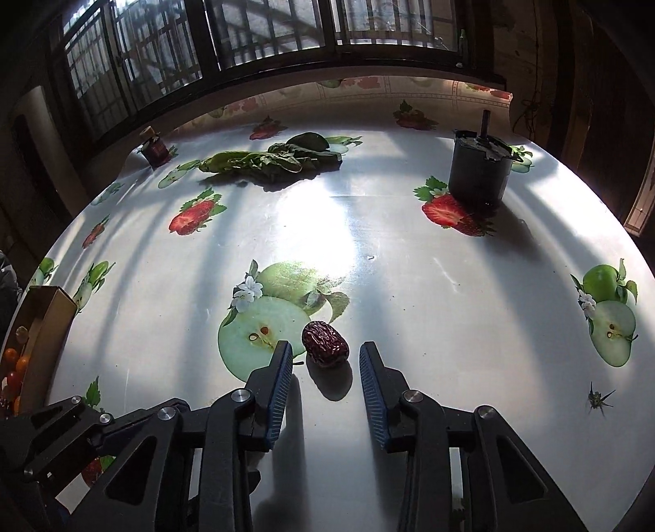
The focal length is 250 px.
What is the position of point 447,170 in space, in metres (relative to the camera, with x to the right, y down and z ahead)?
(0.139, -0.126, 0.237)

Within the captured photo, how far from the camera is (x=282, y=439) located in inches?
4.11

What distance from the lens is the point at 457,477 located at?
78 millimetres

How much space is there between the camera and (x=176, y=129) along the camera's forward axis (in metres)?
0.470

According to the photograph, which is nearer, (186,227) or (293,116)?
(186,227)

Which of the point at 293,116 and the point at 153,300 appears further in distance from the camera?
the point at 293,116

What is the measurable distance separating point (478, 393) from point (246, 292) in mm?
154

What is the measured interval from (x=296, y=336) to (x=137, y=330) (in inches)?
5.16

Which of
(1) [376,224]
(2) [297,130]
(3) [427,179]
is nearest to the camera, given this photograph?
(1) [376,224]

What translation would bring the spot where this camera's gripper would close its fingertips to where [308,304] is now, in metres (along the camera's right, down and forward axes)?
(-0.010, -0.023, 0.024)

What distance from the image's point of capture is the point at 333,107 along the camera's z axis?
0.373 meters

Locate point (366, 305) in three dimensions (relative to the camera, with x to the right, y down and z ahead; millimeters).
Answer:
(25, 13, 147)

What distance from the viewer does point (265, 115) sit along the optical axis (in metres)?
0.411

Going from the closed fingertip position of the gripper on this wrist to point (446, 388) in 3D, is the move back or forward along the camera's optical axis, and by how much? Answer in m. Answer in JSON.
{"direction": "back", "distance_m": 0.021}

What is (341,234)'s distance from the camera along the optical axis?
18.8 cm

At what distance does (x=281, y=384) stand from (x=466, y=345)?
0.099 metres

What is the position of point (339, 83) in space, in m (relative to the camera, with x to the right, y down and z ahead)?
(0.029, -0.359, 0.347)

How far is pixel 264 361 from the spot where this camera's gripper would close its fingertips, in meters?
0.035

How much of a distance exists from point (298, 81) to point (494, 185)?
1020 millimetres

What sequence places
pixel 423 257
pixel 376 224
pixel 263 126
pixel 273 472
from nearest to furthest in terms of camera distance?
pixel 273 472
pixel 423 257
pixel 376 224
pixel 263 126

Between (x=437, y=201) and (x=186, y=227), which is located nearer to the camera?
(x=437, y=201)

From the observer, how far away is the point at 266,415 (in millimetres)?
72

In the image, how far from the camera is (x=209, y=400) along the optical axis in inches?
4.71

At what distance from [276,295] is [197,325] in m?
0.058

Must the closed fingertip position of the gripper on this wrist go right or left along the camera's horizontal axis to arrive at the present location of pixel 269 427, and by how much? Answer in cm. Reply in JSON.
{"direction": "left", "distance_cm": 1.8}

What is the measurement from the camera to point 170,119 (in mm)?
923

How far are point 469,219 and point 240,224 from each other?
0.201 metres
